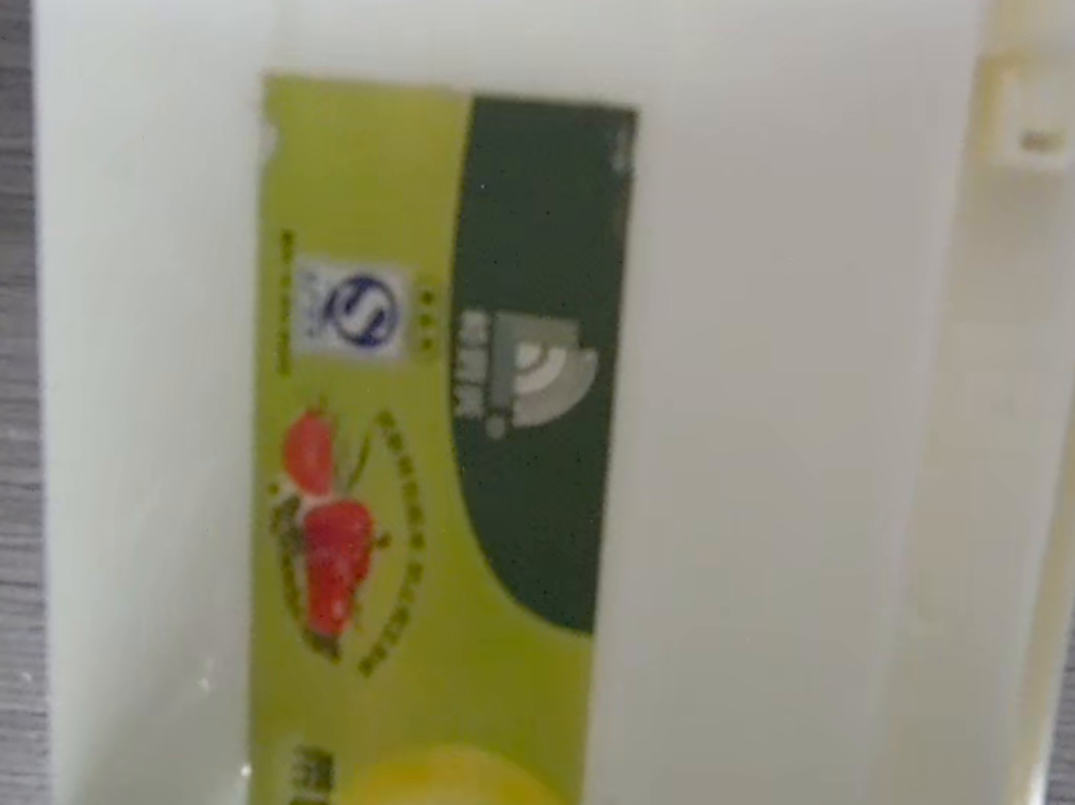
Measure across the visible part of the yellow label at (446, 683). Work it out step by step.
Actual size ≈ 2.8 cm
Edge pixels: (251, 675), (592, 690)
Size in the image = sqrt((592 - 251)^2 + (690 - 675)^2) = 341 px
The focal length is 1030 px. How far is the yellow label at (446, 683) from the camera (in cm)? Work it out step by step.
Depth = focal length * actual size / size in the image = 1030 * 2.8 / 341 = 8.5 cm
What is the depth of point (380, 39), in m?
0.073
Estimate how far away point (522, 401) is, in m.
0.078
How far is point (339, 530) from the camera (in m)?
0.082
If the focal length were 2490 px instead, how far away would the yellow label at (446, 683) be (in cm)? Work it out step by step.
Depth = focal length * actual size / size in the image = 2490 * 2.8 / 341 = 20.4 cm
